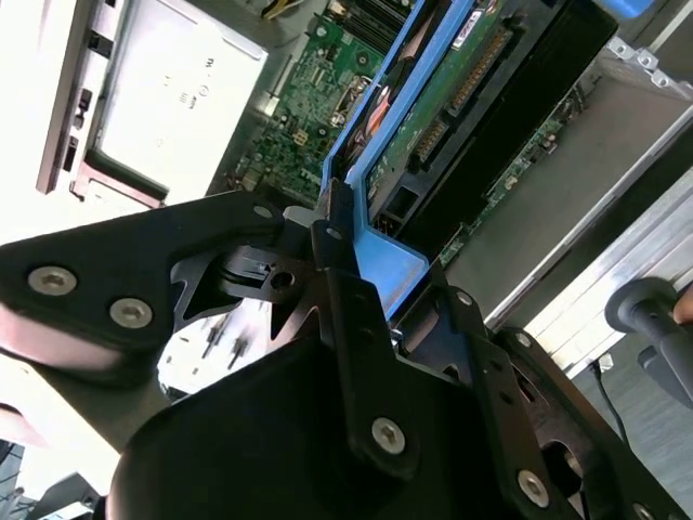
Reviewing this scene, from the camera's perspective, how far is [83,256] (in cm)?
7.2

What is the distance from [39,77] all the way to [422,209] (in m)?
0.26

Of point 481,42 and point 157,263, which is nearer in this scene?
point 157,263

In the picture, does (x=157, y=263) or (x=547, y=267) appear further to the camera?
(x=547, y=267)

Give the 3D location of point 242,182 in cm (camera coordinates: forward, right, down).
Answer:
(41.7, -10.1, -7.3)

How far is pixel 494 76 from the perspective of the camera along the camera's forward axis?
0.11 m

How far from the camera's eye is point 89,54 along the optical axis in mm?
248

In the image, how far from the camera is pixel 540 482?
7.0 centimetres

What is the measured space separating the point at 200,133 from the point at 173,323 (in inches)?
9.39

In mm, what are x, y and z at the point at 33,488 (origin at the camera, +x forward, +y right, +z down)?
(2025, -1489, 1100)

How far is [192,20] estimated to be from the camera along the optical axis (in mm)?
246

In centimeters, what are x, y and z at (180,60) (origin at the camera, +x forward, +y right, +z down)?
(25.7, -10.0, -11.9)

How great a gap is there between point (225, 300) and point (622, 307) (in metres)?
0.56

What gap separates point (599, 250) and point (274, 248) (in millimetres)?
271

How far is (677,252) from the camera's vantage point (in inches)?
19.30

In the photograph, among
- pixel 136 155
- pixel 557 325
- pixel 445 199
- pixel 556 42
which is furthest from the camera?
pixel 557 325

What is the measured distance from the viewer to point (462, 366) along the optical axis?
0.317ft

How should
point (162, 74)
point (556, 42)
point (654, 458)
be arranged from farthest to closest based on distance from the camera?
point (654, 458) → point (162, 74) → point (556, 42)

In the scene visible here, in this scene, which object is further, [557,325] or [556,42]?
[557,325]

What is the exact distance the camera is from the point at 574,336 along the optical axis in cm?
55.7

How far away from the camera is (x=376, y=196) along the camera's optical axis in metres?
0.14

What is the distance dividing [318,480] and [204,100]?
26.1 cm

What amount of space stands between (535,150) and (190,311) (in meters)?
0.40
